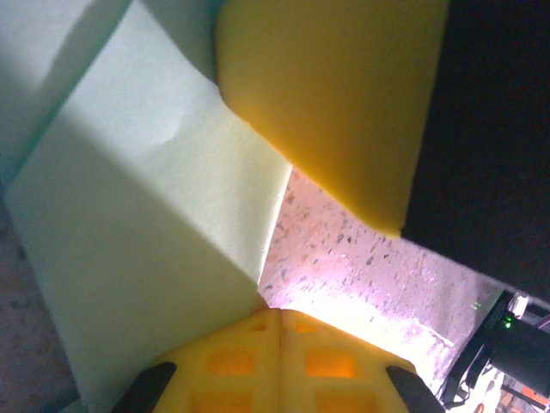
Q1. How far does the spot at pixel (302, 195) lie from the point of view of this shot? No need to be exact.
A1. Around 8 cm.

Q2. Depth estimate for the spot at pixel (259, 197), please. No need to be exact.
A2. Around 7 cm.

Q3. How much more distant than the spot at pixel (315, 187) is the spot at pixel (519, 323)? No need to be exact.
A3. Around 28 cm.

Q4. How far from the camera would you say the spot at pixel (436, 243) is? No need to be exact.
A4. Around 4 cm.

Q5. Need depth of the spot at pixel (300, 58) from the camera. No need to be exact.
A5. Around 4 cm.

